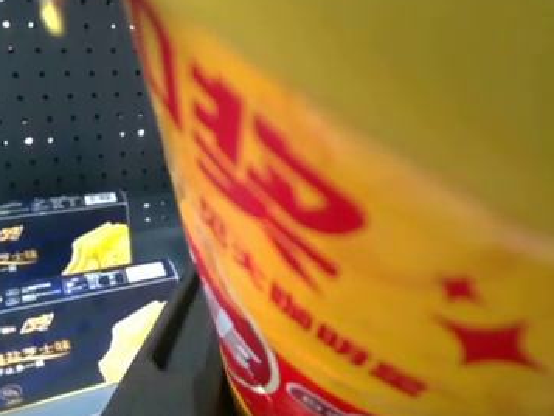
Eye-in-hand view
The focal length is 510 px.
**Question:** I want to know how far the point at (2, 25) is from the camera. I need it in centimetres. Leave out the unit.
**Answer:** 53.9

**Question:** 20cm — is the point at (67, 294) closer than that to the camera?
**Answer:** No.

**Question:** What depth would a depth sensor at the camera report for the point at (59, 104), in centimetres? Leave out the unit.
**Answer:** 60.0

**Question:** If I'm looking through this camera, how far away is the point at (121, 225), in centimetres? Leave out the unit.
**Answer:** 57.8

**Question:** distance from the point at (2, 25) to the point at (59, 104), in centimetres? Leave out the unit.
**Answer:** 9.5

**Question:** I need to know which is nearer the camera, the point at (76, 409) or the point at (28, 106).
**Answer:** point at (76, 409)

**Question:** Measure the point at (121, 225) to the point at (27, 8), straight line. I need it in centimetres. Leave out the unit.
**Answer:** 23.9

